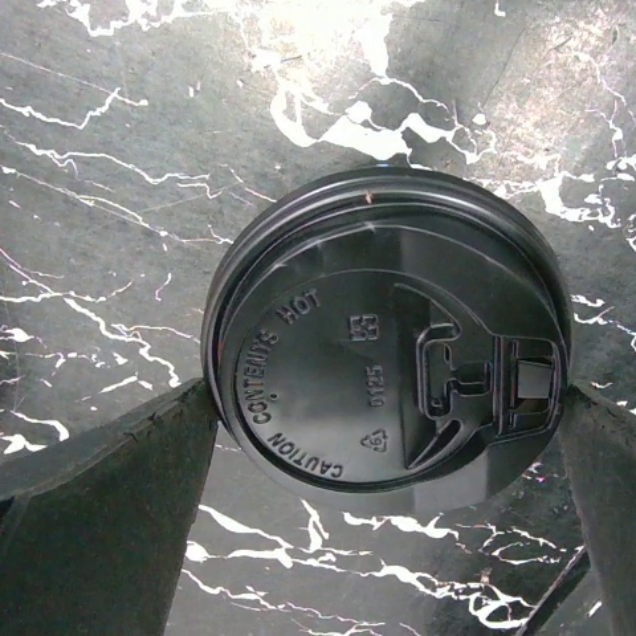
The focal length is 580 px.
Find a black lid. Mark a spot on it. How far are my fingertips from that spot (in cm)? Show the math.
Where the fingertips would meet: pixel (385, 391), depth ≈ 14.9 cm
Black lid: pixel (387, 323), depth ≈ 12.2 cm
Ahead = object depth − fingertip depth = 12.2 − 14.9 = -2.7 cm
Right of the fingertips ≈ 0.1 cm
Down from the fingertips ≈ -1.8 cm
Total distance = √(ahead² + right² + down²) = √((-2.7)² + 0.1² + (-1.8)²) = 3.2 cm
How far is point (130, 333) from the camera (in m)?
0.239
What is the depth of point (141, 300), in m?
0.233
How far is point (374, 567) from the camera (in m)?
0.296
